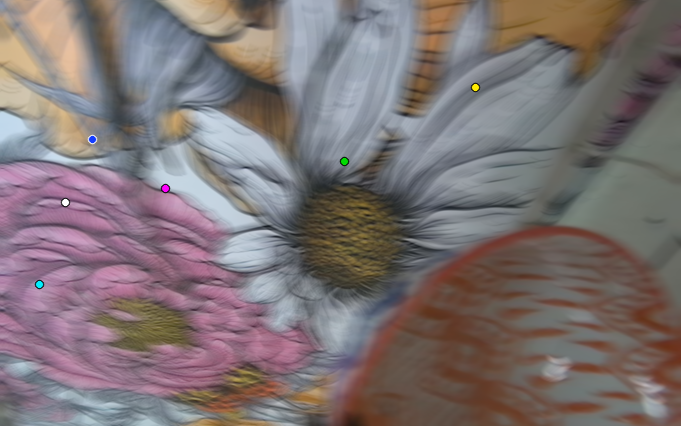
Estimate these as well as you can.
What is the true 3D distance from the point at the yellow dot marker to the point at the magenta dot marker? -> 20.1 cm
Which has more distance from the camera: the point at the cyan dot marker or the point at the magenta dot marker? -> the point at the cyan dot marker
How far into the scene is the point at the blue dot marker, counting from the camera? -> 20.5 cm
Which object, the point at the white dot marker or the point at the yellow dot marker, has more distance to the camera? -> the point at the white dot marker
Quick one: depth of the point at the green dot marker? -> 22.3 cm
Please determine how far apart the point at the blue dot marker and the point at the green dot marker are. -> 15.3 cm
